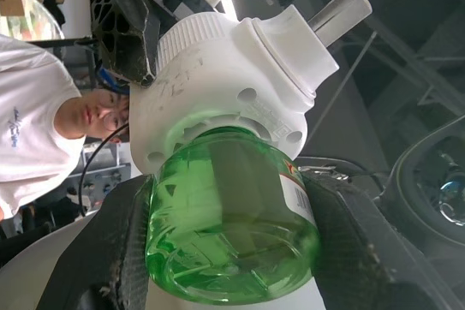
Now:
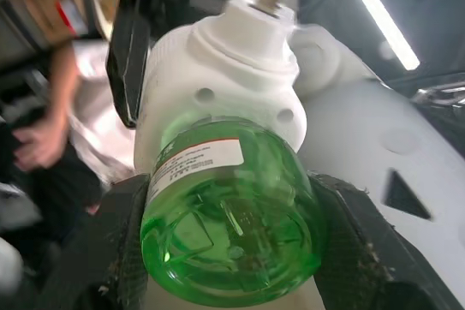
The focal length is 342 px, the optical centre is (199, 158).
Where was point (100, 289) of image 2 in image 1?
on the gripper
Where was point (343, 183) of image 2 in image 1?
on the gripper
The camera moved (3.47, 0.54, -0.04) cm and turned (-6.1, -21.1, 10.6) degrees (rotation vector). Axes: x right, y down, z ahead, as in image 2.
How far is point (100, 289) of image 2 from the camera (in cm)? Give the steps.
Same point in image 1: it moves with the camera, so can't triangulate
Depth ≈ 5.9 cm
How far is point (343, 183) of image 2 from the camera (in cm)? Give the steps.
Same point in image 1: it moves with the camera, so can't triangulate
Depth ≈ 8.2 cm
